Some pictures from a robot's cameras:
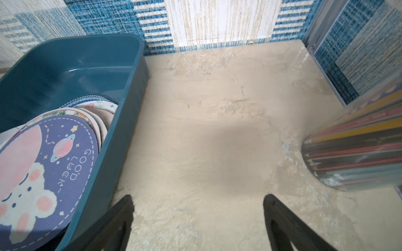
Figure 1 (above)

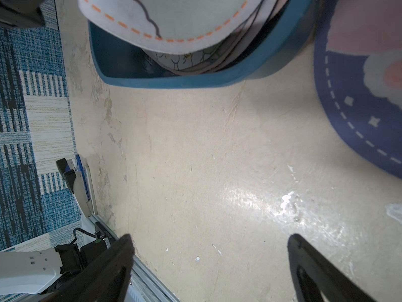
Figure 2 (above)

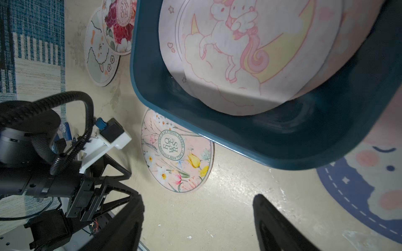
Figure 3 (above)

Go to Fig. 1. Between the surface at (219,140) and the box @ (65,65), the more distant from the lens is the box @ (65,65).
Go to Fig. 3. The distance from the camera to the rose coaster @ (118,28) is thirty-two centimetres.
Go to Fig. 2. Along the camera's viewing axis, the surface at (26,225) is sixty-four centimetres out.
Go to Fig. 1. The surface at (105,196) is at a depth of eighteen centimetres.
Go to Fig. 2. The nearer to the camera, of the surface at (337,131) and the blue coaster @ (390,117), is the blue coaster @ (390,117).
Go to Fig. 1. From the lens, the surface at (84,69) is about thirty-five centimetres away.
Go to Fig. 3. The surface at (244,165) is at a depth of twenty-one centimetres.
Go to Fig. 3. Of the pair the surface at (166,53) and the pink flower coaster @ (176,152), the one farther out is the pink flower coaster @ (176,152).
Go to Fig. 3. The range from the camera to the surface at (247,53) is seventeen centimetres.
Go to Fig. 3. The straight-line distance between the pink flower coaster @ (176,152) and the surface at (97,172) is fourteen centimetres.
